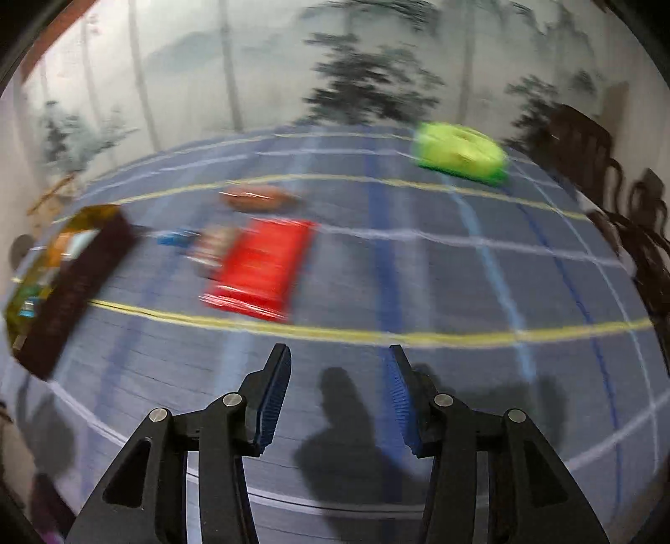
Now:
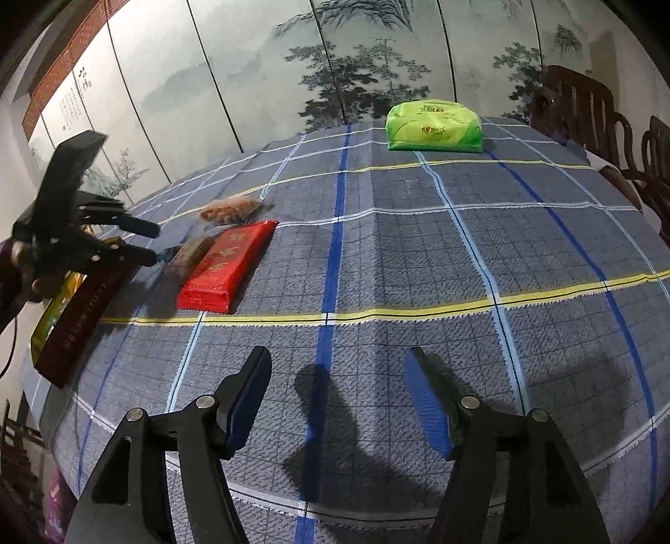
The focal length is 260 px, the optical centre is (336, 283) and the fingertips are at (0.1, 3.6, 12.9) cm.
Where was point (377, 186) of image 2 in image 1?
[411, 204]
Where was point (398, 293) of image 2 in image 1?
[443, 319]
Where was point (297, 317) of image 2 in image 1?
[360, 335]
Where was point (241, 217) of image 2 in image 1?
[266, 208]
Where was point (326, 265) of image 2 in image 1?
[377, 282]
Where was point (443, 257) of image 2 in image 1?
[476, 290]
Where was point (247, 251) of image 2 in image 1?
[291, 253]
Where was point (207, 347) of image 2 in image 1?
[256, 358]
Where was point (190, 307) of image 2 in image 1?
[227, 308]
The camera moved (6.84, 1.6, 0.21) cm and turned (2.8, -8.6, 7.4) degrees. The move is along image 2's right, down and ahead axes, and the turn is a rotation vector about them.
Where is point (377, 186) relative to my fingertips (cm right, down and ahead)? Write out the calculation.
Match in image 1: (411, 204)
Lens distortion: small
Without the rotation = (411, 204) rotated by (-2.8, 8.6, -7.4) degrees = (443, 202)
Disparity in x = 443 - 377 = 66 px
Pixels from centre = 443 - 336 = 107 px
Depth = (focal length * move right - pixels from centre * move ahead) / disparity = (260 * 6.84 - 107 * 0.21) / 66 = (1778.4 - 22.47) / 66 = 1755.93 / 66 = 26.6 cm
Right of the camera: about 4.5 cm
Down from the camera: about -10.7 cm
From the fingertips = (right, down, depth) - fingertips = (4.5, -10.7, 26.6) - (0.1, 3.6, 12.9) = (4.4, -14.3, 13.7) cm
Between the fingers? no
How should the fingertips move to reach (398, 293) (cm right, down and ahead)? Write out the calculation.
Match in image 1: (443, 319)
Lens distortion: too large to triangulate
Depth: about 15.5 cm
Right of the camera = (x - centre x) * depth / focal length = (398 - 336) * 15.5 / 260 = 3.7 cm
Down from the camera = (y - centre y) * depth / focal length = (293 - 283) * 15.5 / 260 = 0.6 cm
From the fingertips = (right, down, depth) - fingertips = (3.7, 0.6, 15.5) - (0.1, 3.6, 12.9) = (3.6, -3.0, 2.6) cm
Between the fingers? no
